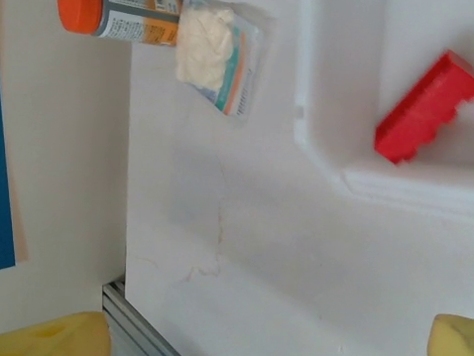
If the image is given a quarter turn clockwise, would the small packet at column 214, row 50 end up above or below the red brick at column 427, row 106?
A: below
B: above
Answer: B
If someone said the small packet at column 214, row 50 is nearer the camera than the red brick at column 427, row 106, would they be wrong or right?
A: right
B: wrong
Answer: B
To make the small packet at column 214, row 50 as far from the camera as the red brick at column 427, row 106, which way would the small packet at column 214, row 50 need to move, away from the camera or toward the camera?
A: away from the camera
B: toward the camera
Answer: B
In a horizontally flipped copy of this image, which side of the small packet at column 214, row 50 would the red brick at column 427, row 106 be on, left or right?
A: right
B: left
Answer: B
